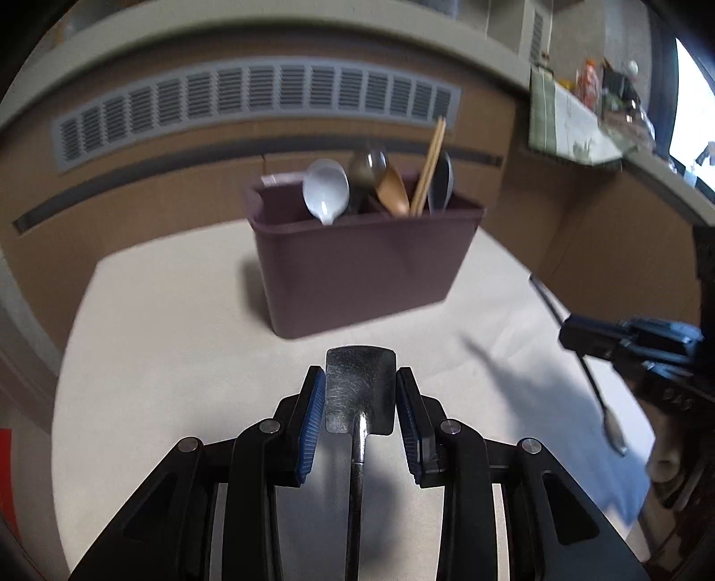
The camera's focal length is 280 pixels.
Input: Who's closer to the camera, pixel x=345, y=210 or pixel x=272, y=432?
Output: Pixel x=272, y=432
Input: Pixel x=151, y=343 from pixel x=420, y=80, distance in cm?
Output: 45.9 cm
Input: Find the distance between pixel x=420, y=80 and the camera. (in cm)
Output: 29.1 cm
